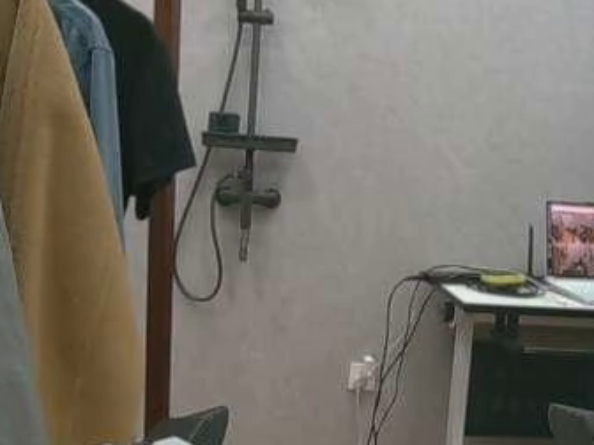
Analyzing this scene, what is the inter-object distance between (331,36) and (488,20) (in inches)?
19.47

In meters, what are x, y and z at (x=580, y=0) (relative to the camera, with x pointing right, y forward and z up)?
(0.895, 2.169, 0.700)

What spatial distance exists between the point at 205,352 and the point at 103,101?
153.8cm

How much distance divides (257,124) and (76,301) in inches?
60.86

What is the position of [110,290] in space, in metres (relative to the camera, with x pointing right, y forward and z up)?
(-0.181, 0.695, -0.067)

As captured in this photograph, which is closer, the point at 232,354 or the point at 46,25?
the point at 46,25

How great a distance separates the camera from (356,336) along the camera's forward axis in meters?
2.225

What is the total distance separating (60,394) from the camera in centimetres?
67.2

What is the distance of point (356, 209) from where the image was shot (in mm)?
2198

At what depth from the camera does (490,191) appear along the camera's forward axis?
220.5 centimetres

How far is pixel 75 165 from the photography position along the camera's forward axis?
0.682 metres

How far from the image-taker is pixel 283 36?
7.077 feet

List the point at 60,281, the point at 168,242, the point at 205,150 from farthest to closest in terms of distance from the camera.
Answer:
the point at 205,150
the point at 168,242
the point at 60,281

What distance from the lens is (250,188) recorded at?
2121 mm

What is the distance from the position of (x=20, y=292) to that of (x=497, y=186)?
1.803 meters

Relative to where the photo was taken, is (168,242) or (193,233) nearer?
(168,242)

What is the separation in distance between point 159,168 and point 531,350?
1.212 meters

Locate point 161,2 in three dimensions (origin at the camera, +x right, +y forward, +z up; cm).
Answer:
(-24.3, 131.2, 39.8)

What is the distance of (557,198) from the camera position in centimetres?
220.6

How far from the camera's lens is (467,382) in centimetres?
197.4

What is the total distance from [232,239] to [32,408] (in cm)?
159.0

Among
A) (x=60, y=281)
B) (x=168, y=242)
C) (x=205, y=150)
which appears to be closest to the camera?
(x=60, y=281)
